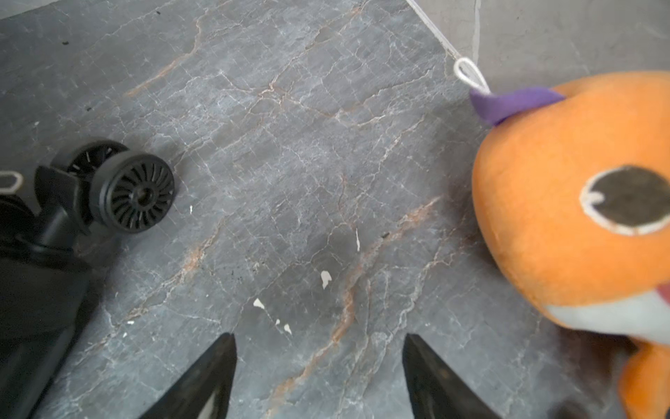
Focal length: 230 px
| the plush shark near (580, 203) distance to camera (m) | 0.095 |
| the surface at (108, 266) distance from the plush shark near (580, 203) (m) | 0.270 |
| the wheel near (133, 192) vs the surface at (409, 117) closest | wheel near (133, 192) |
